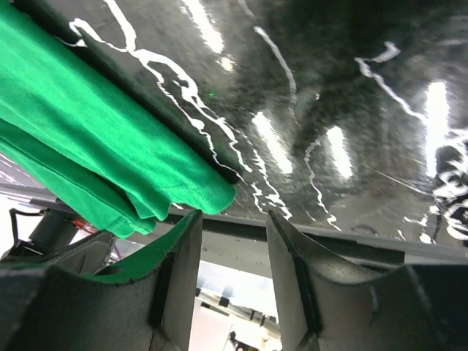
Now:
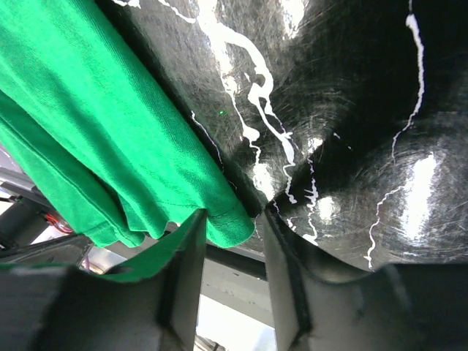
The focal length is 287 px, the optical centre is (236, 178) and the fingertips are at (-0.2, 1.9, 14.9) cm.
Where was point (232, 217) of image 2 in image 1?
[212, 186]
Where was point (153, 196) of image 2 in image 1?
[151, 183]
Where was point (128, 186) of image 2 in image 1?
[126, 178]
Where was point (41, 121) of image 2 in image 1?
[43, 139]
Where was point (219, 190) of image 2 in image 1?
[194, 165]
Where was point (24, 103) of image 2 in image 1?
[24, 126]
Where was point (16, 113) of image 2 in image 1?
[21, 137]
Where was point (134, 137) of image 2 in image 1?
[116, 135]
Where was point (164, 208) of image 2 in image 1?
[163, 192]
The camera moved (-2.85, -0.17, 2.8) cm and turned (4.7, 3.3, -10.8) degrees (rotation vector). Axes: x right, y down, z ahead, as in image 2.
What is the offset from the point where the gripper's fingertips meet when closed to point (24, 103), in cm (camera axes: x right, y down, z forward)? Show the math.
Same point in image 1: (24, 126)
Lens distortion: small
With the camera's turn undone = (24, 126) rotated by (-4.7, -3.3, 10.8) degrees = (13, 107)
Shift in x = 13 - 24 = -11 px
Pixels from centre = 13 - 236 = -223 px
Depth = (focal length · move right - pixels from centre · move ahead) / shift = (287 · (-2.85) - (-223) · 2.8) / (-11) = (-817.95 - (-624.4)) / (-11) = -193.55 / (-11) = 17.6 cm
Right of the camera ≈ -13.2 cm
Down from the camera ≈ -4.7 cm
Offset = (right, down, depth) - fingertips = (-13.2, -4.7, 17.6) - (-0.2, 1.9, 14.9) = (-13.0, -6.6, 2.7) cm
If I closed now, would that point be between the fingertips? no
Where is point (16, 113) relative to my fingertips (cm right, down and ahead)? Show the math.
Same point in image 1: (21, 137)
Lens distortion: small
With the camera's turn undone = (21, 137) rotated by (-4.7, -3.3, 10.8) degrees = (7, 117)
Shift in x = 7 - 16 = -9 px, too small to triangulate
Depth ≈ 19.3 cm
Right of the camera ≈ -15.0 cm
Down from the camera ≈ -4.4 cm
Offset = (right, down, depth) - fingertips = (-15.0, -4.4, 19.3) - (-0.2, 1.9, 14.9) = (-14.8, -6.3, 4.4) cm
If I closed now, would that point be between the fingertips? no
